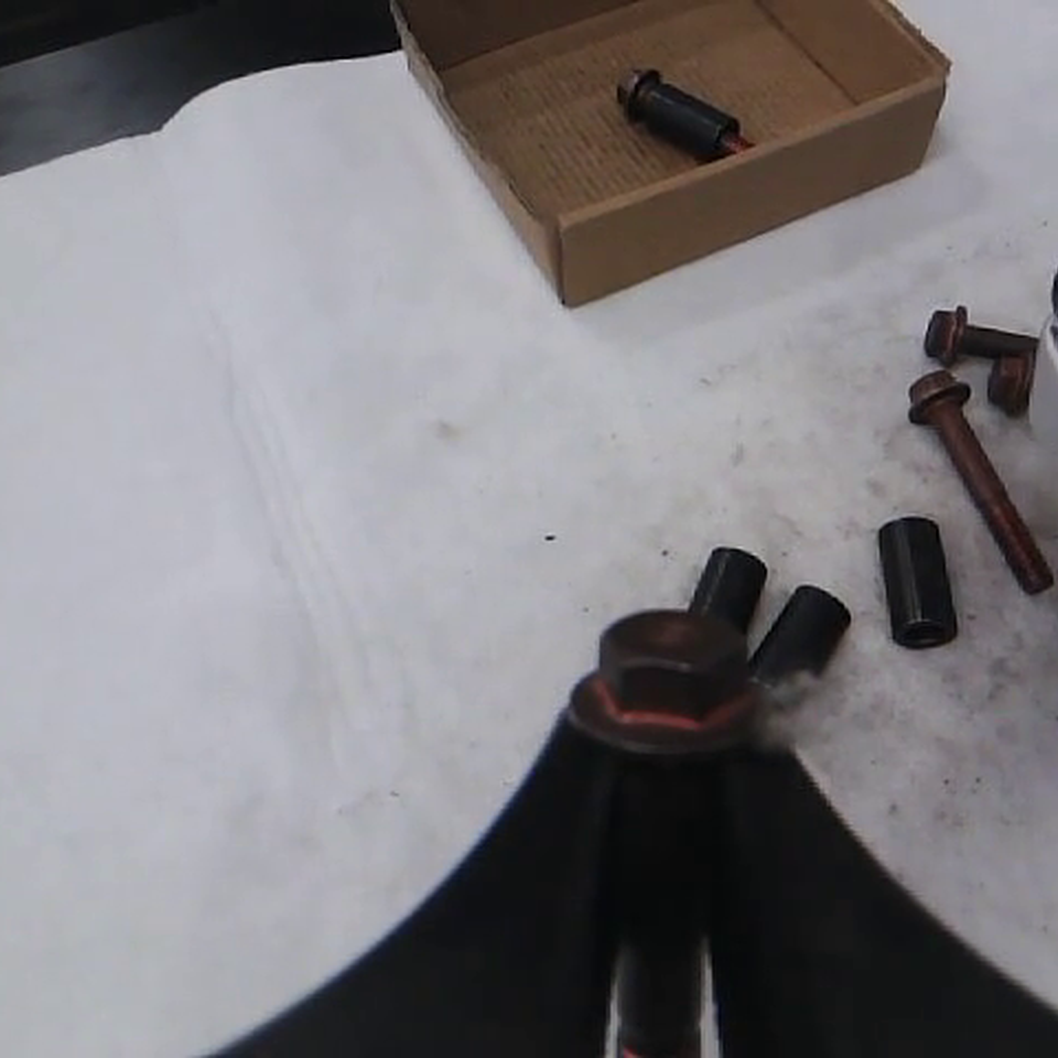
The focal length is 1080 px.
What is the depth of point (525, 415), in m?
0.355
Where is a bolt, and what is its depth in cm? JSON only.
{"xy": [664, 666], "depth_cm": 10.5}
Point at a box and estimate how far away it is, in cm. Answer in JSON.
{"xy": [757, 190], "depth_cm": 37.6}
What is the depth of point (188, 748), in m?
0.294
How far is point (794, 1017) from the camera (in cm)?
6.4
